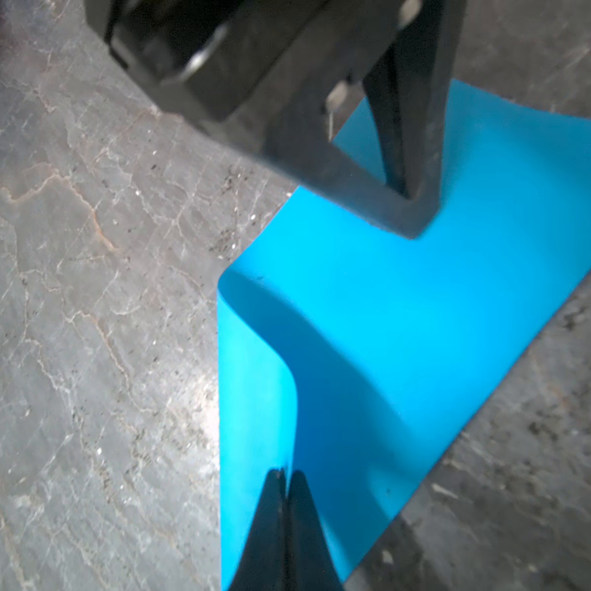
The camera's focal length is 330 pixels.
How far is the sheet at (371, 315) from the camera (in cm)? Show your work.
Physical size ≈ 17.2 cm
Opposite edges: (220, 508), (534, 110)
Apparent size = sqrt((534 - 220)^2 + (508 - 110)^2) = 507 px
Depth = focal length * physical size / apparent size = 330 * 17.2 / 507 = 11.2 cm
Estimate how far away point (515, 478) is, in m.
0.095
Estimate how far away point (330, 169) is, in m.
0.075
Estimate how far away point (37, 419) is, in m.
0.164
